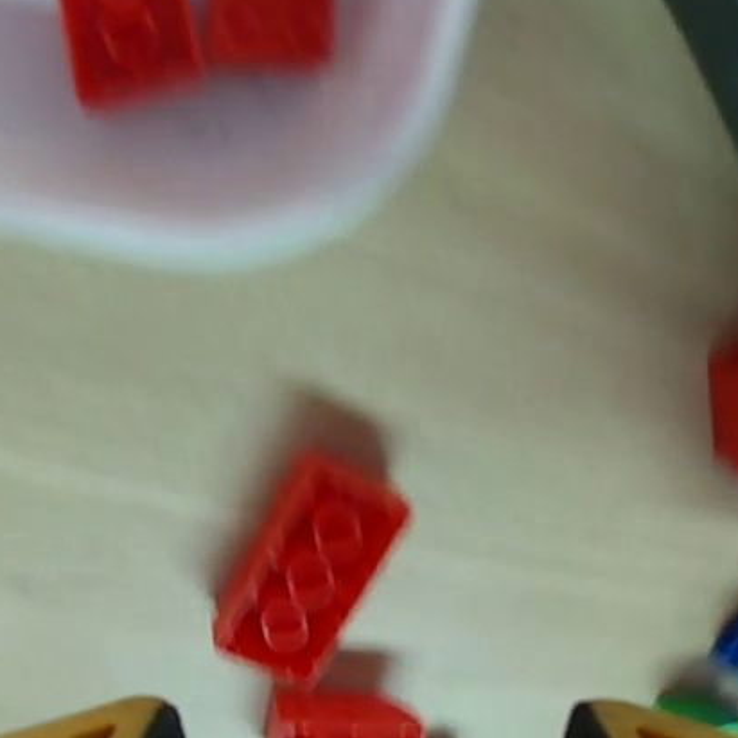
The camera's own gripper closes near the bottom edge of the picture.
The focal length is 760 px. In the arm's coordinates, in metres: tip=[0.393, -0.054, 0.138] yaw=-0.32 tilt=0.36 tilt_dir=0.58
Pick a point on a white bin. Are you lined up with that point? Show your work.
White bin: pixel (184, 232)
Going straight down, the gripper lands at: (266, 446)
Offset right in the picture ≈ -0.022 m
Offset up in the picture ≈ 0.062 m
Picture right, in the arm's axes = (cos(yaw), sin(yaw)) = (cos(-0.32), sin(-0.32)) = (0.949, -0.315)
Picture up, in the arm's axes = (-sin(yaw), cos(yaw)) = (0.315, 0.949)
Move = offset right × picture right + offset up × picture up = -0.022 × (0.949, -0.315) + 0.062 × (0.315, 0.949) = (-0.001, 0.066) m
Goal = tip + move = (0.393, -0.054) + (-0.001, 0.066) = (0.392, 0.012) m
Length of the move = √((-0.001)² + 0.066²) = 0.066 m
Lined up (within 0.02 m)? 0.066 ≥ 0.02, so no
